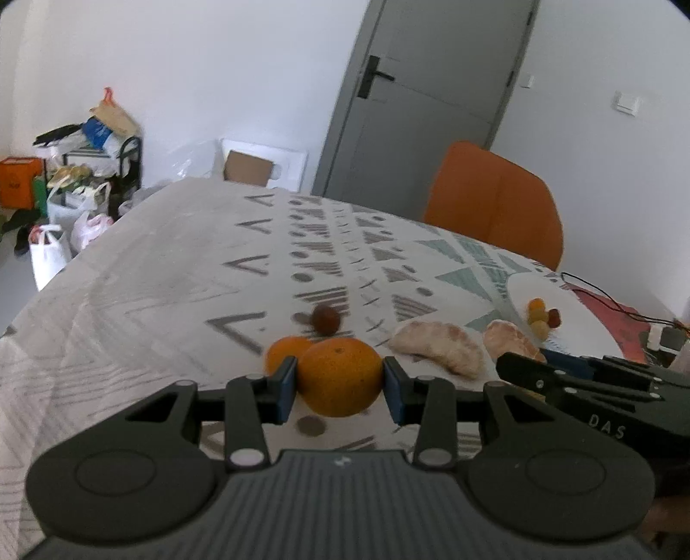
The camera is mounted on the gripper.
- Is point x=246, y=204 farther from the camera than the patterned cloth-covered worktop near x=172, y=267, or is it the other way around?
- Point x=246, y=204
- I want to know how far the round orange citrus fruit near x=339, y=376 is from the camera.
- 12.8 centimetres
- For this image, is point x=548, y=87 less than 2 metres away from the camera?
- Yes
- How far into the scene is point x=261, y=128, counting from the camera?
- 145.5 centimetres
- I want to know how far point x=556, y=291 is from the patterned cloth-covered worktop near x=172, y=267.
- 47.7 centimetres
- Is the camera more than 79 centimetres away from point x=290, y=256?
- No
